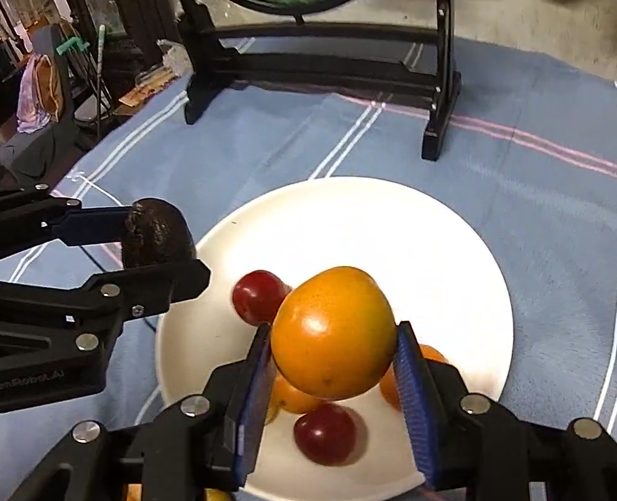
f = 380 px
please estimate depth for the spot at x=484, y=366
21.7 centimetres.
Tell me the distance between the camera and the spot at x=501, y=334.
22.1 centimetres.
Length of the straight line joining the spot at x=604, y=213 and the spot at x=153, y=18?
164.3 centimetres.
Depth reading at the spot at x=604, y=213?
26.6 centimetres.
